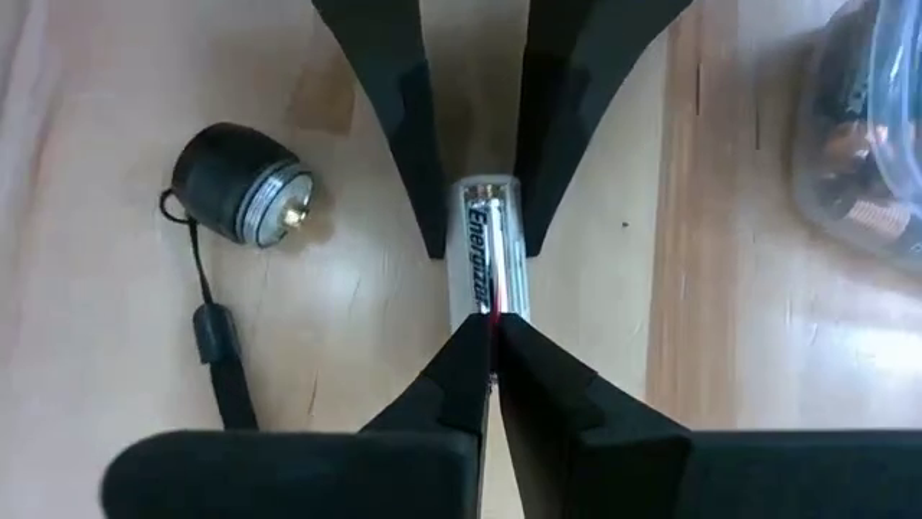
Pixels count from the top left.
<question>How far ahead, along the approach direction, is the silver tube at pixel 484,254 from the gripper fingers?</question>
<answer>0.7 inches</answer>
